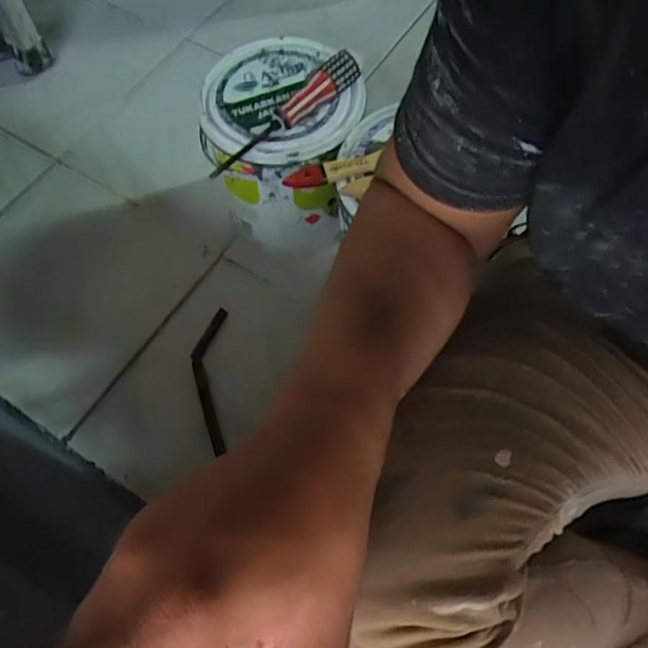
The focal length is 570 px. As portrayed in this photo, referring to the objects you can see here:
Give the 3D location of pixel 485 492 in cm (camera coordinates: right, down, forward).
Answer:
(8.5, 8.8, 30.0)

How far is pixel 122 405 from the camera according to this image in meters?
0.667

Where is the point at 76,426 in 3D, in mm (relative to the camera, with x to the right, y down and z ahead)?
(-286, 119, 663)

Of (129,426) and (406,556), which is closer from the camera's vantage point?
(406,556)

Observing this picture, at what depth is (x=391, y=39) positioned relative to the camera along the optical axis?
3.120ft

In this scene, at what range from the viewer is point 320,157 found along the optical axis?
23.43 inches

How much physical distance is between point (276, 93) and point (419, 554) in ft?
1.703

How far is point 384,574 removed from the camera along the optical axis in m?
0.261

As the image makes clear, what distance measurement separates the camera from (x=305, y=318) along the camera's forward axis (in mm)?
737

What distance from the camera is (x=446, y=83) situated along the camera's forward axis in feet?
0.964

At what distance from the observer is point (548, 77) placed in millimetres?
235

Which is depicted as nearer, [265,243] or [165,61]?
[265,243]

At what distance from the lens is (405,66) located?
965 mm

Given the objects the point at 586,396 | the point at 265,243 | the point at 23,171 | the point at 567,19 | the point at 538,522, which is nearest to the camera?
the point at 567,19

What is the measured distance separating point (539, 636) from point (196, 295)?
0.551 meters

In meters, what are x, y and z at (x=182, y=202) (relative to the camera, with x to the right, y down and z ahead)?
(-0.204, -0.175, 0.827)

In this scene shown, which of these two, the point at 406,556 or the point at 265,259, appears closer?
the point at 406,556

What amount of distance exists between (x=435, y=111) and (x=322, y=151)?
1.002 feet

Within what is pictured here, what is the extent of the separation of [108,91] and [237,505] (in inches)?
36.41

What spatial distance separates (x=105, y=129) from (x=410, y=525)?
2.857 feet

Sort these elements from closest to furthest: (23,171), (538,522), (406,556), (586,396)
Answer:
(406,556)
(538,522)
(586,396)
(23,171)

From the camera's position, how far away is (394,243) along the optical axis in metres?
0.354

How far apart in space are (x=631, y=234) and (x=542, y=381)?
0.134 meters
